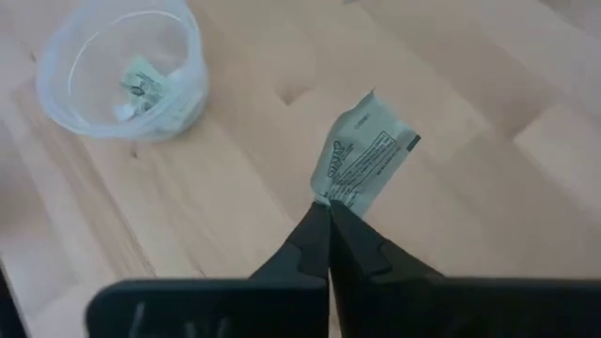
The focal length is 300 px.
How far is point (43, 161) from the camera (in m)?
0.260
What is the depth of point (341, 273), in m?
0.080
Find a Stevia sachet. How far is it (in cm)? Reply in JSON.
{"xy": [364, 160], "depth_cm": 10.9}
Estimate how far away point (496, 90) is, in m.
0.205
